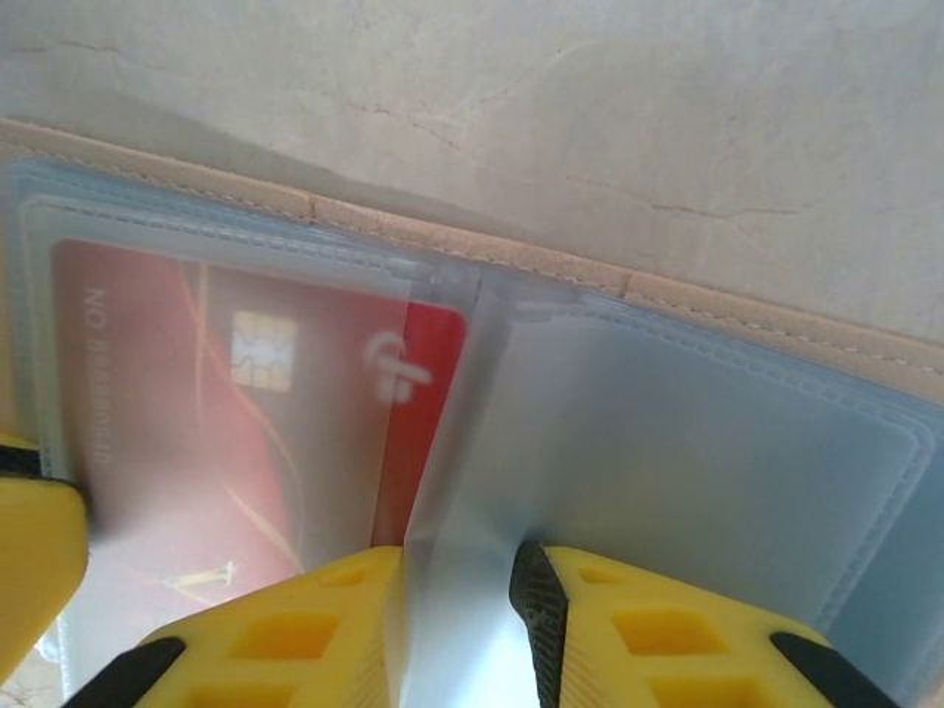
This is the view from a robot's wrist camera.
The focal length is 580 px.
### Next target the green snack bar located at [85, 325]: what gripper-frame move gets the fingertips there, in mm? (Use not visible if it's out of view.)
not visible

